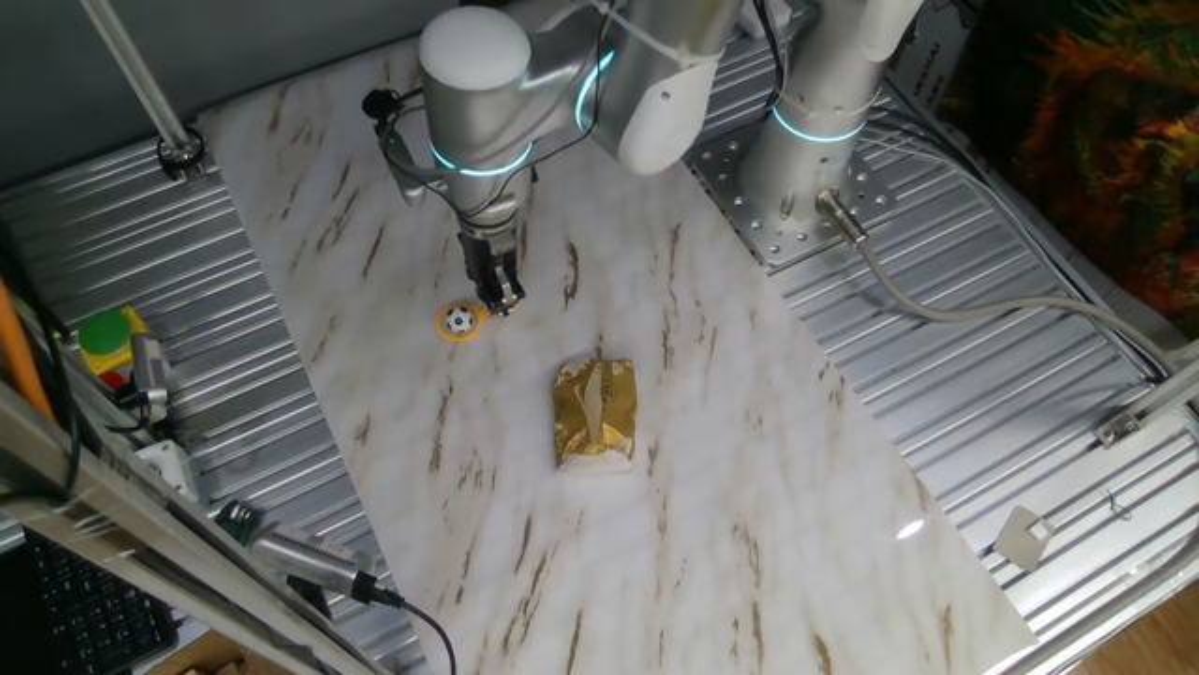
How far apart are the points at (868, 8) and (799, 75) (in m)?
0.14
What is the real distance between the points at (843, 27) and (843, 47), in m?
0.03
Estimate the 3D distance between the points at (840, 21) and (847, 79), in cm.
8.1
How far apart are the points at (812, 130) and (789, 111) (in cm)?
3.7
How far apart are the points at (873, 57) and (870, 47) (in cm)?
2.4
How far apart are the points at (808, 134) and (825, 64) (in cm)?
11.0
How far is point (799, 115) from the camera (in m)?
1.06
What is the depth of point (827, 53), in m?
0.98
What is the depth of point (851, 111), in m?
1.05
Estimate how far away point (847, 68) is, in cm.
98.1
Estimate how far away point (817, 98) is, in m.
1.03
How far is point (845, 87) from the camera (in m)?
1.01
